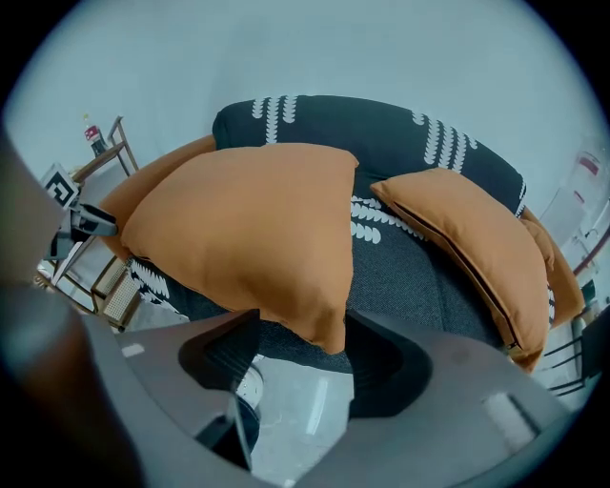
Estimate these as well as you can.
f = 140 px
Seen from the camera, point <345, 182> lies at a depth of 233 millimeters.
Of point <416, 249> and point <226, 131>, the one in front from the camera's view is point <416, 249>.
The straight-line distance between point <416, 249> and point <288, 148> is 343 millimeters.
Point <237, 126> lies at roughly 461 millimeters from the camera.
